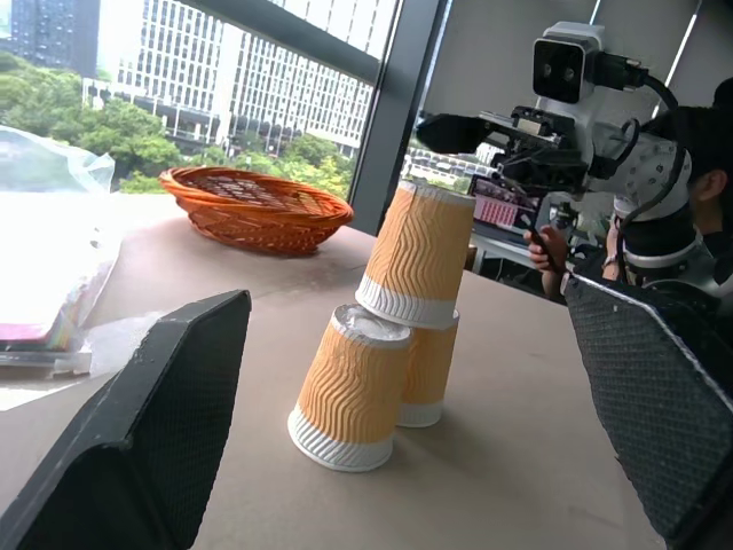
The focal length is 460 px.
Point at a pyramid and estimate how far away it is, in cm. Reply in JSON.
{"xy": [387, 328], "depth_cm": 28.9}
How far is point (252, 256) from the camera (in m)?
0.582
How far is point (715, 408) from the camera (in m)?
0.060
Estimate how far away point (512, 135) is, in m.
0.344
